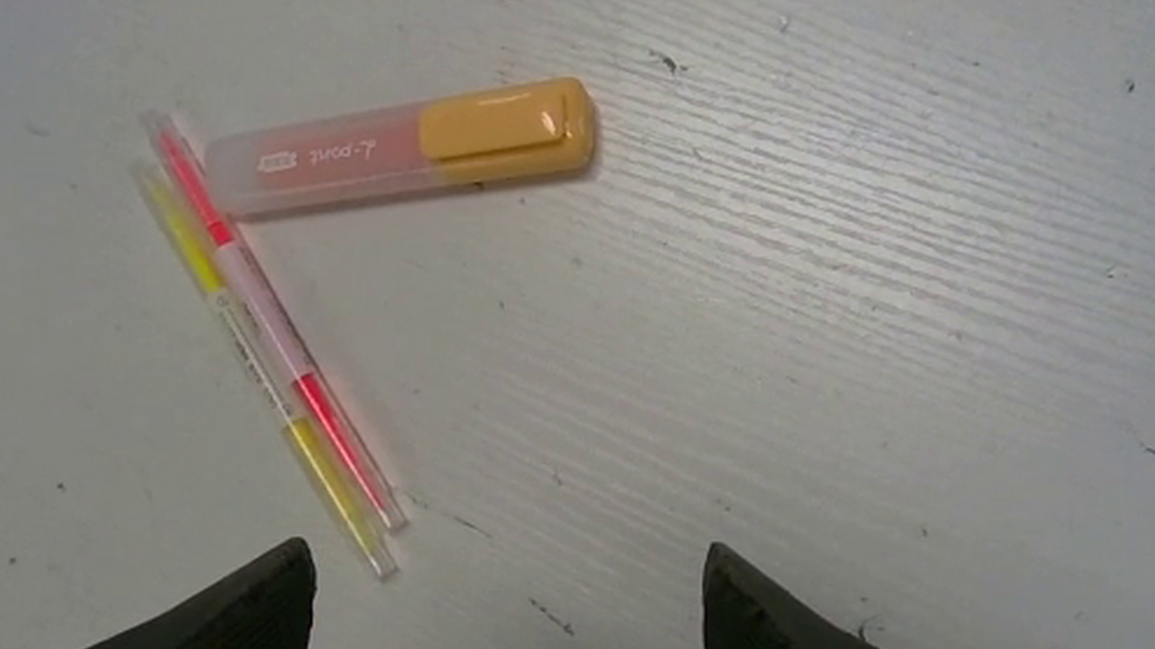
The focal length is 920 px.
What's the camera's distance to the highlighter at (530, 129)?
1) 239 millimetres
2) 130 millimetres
1) 239 millimetres
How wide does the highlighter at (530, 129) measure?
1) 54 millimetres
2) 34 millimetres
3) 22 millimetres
3) 22 millimetres
